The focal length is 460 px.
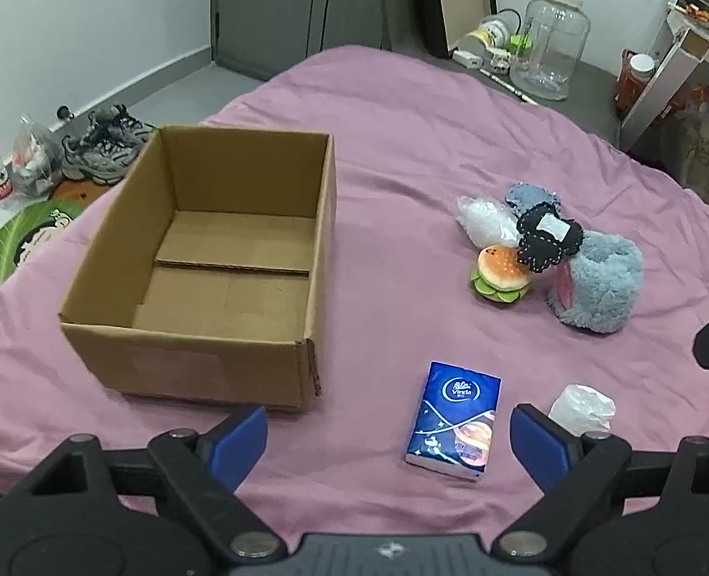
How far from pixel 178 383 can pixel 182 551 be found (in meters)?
0.23

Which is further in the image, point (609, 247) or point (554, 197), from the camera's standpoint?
point (554, 197)

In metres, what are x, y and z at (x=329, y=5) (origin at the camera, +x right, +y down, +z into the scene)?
(-0.090, -0.844, 1.189)

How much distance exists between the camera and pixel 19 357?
0.979 ft

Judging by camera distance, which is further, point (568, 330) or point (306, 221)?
point (306, 221)

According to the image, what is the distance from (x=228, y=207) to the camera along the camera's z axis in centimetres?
40.6

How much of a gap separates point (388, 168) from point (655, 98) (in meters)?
0.50

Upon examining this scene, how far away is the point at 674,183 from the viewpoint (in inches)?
20.54

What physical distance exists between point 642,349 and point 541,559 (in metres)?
0.37

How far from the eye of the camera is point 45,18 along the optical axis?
2.887 ft

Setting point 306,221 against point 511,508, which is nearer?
point 511,508

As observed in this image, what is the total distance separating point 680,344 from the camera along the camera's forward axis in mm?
352

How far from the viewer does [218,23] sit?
1.44 m

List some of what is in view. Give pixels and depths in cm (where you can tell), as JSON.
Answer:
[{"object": "empty cardboard box", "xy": [210, 260], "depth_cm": 37.4}, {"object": "clear jar", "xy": [549, 47]}, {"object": "tissue pack", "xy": [454, 421], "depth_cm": 27.9}, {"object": "bed", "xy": [394, 149], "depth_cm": 50.0}]

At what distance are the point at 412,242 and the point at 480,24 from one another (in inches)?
26.70

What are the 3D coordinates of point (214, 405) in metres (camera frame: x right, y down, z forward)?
(-0.098, 0.081, 0.302)

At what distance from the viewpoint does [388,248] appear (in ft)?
1.32

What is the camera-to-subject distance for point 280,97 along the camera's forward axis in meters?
0.54
